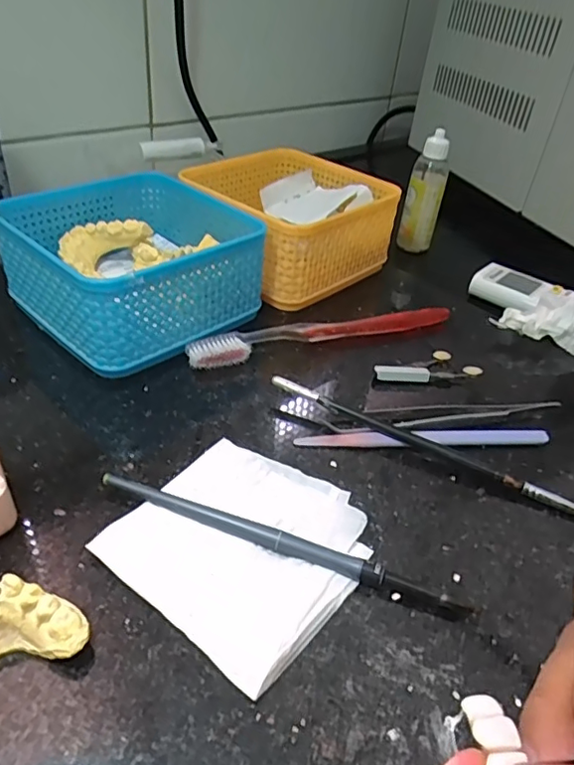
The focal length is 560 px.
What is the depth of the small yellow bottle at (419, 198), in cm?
52.4
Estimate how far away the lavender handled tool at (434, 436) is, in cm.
29.9
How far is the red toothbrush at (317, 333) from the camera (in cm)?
36.8
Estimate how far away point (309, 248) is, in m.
0.408
